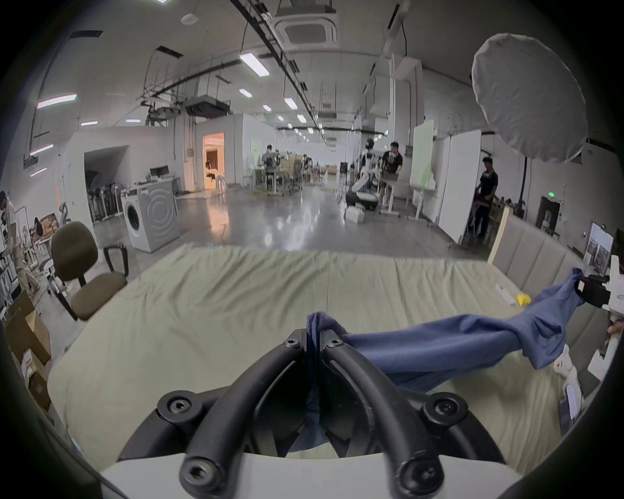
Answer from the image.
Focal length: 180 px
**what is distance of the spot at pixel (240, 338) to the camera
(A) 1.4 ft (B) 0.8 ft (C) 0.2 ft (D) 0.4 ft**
A

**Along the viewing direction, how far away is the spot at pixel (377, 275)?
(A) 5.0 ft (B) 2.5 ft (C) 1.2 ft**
B

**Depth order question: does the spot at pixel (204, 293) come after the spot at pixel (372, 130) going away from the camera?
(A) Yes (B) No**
B

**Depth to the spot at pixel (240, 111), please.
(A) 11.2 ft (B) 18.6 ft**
B

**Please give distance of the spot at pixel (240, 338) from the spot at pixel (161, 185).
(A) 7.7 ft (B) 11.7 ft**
A

